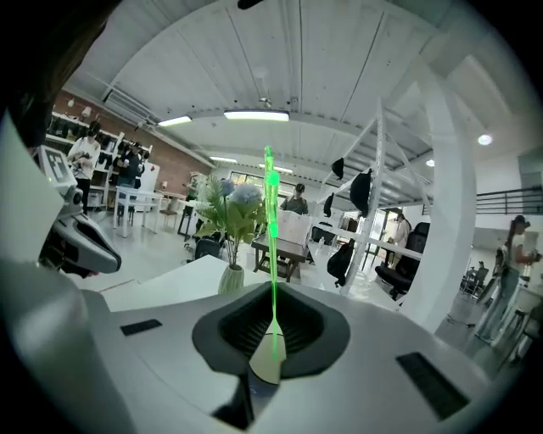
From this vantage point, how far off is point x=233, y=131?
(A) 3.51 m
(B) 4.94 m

(A)

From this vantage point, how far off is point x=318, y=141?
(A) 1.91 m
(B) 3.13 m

(B)

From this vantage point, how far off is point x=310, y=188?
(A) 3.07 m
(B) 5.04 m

(B)

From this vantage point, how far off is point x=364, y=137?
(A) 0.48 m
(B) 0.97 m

(B)

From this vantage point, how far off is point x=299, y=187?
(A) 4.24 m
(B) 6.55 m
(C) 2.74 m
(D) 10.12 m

(C)

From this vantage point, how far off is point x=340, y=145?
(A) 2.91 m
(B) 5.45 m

(A)

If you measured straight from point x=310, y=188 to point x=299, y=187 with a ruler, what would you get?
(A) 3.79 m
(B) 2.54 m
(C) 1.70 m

(B)

